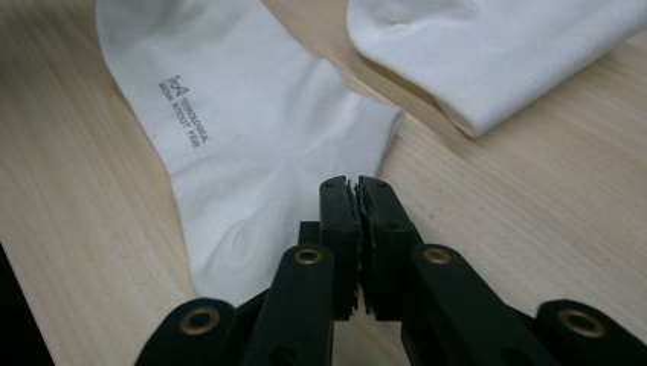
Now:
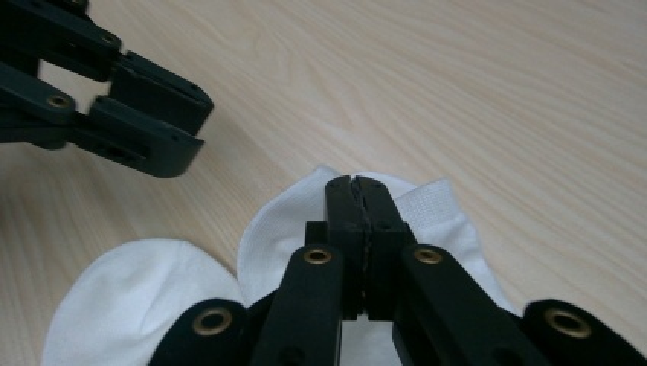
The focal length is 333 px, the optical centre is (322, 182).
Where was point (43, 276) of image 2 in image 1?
[64, 52]
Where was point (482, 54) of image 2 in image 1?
out of view
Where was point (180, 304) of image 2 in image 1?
[185, 52]
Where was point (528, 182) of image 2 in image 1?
out of view
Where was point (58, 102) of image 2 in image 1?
moved
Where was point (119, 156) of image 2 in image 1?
moved
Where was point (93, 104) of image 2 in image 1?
moved
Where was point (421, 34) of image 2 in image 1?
out of view
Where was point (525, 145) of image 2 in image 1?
out of view
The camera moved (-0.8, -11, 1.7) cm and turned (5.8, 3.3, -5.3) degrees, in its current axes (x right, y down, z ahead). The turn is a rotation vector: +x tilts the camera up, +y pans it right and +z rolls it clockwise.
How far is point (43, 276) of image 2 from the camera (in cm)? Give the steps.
In image 1: (64, 52)
Lens distortion: small
With the camera's turn undone = (64, 52) rotated by (-5.8, -3.3, 5.3) degrees = (55, 61)
Parallax in y = 61 - 276 = -215 px
Pixels from centre = 61 - 182 = -121 px
Depth = (focal length × move down - pixels from centre × move ahead) / parallax = (333 × (-11) - (-121) × 1.7) / (-215) = (-3663 - (-205.7)) / (-215) = -3457.3 / (-215) = 16.1 cm
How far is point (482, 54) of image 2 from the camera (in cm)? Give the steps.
In image 1: out of view, so can't triangulate
Depth by eye ≈ 24.5 cm
